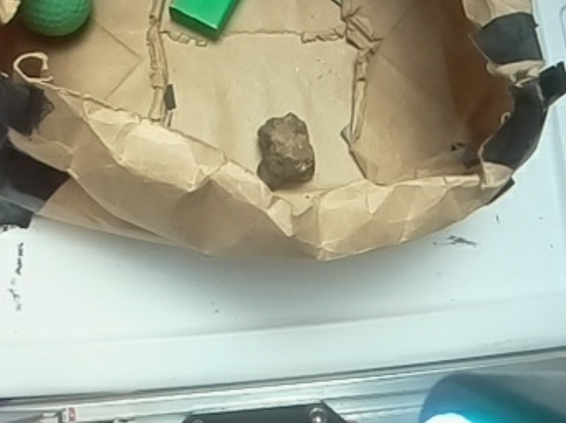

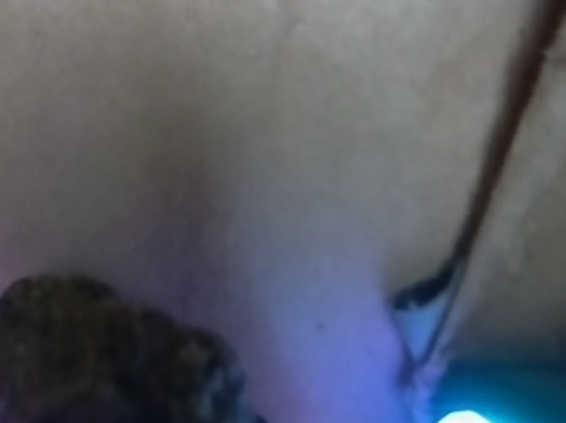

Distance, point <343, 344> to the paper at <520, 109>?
31mm
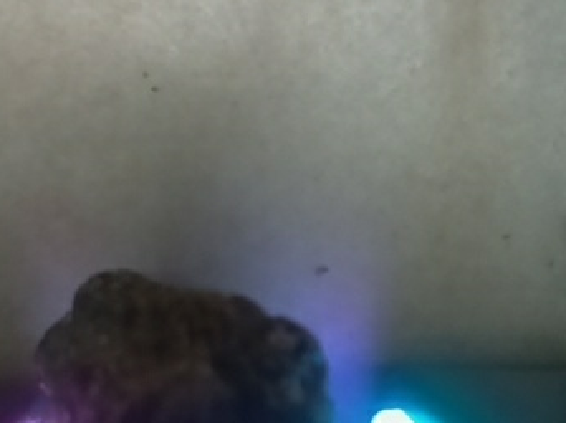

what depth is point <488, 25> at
60mm
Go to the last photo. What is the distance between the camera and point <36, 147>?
55mm
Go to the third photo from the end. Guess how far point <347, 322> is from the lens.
294mm
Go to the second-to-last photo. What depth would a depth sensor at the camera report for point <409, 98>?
57mm
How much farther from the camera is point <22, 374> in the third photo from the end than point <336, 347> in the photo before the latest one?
206mm
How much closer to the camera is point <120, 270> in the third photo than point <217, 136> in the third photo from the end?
242mm
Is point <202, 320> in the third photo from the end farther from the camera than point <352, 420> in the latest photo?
Yep
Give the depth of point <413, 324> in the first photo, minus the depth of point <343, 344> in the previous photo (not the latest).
236mm
